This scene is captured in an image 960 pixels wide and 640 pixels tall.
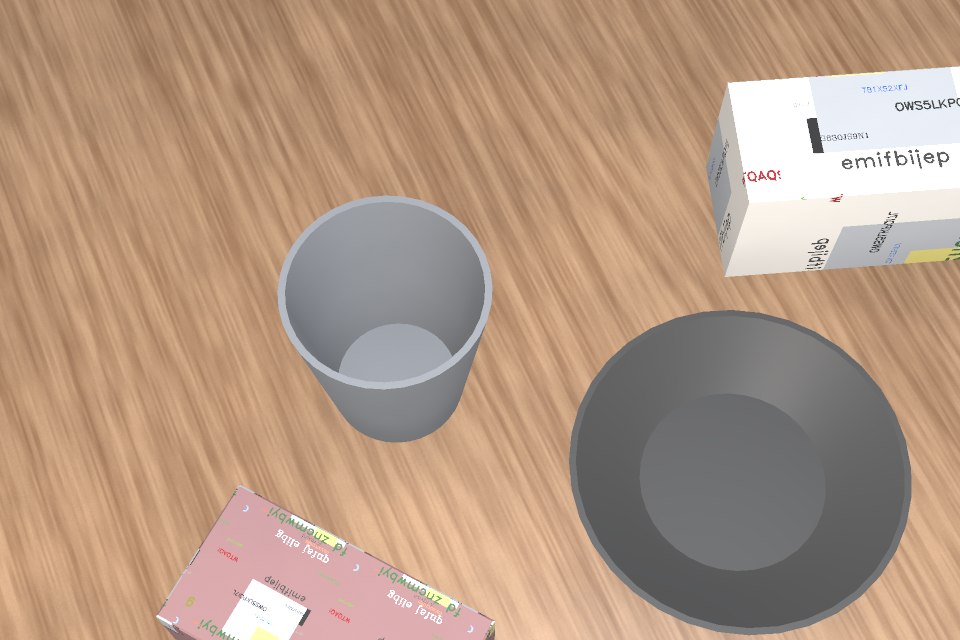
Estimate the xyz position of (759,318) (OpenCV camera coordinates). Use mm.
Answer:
(127, -1, 673)

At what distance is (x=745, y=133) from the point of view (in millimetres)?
656

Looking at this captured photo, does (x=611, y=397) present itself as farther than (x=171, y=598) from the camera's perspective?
Yes

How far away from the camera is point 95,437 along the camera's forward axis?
676mm

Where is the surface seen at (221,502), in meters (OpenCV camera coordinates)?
(-0.116, 0.082, 0.663)

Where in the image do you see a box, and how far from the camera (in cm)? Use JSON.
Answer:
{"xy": [837, 171], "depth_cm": 64.7}

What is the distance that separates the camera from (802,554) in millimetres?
647

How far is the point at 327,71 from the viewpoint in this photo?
0.76 m

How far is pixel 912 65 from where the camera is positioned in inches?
29.88

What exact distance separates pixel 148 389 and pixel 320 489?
0.312ft

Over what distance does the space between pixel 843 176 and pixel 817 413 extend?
0.11 metres

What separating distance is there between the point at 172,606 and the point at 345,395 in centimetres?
10.8

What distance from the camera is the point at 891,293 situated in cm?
70.5

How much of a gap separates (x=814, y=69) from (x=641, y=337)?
0.19 m

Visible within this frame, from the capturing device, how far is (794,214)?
0.66m

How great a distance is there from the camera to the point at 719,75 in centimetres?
75.7

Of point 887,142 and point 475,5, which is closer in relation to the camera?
point 887,142

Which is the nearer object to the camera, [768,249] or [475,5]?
[768,249]
